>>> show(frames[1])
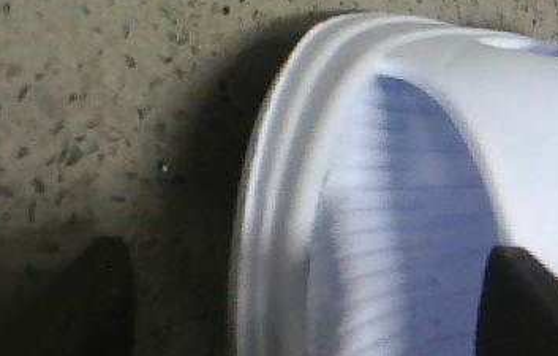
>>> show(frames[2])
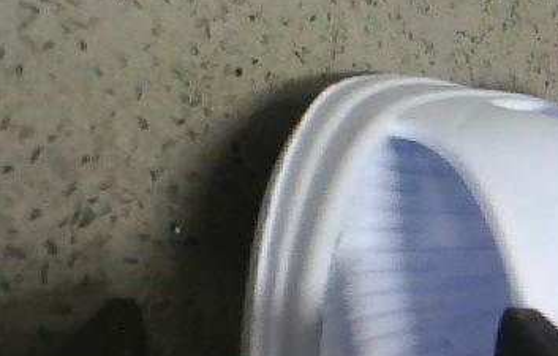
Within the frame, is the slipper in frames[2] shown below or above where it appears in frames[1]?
Below.
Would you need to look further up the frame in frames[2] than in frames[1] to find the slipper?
No.
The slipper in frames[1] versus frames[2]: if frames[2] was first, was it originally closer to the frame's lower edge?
Yes.
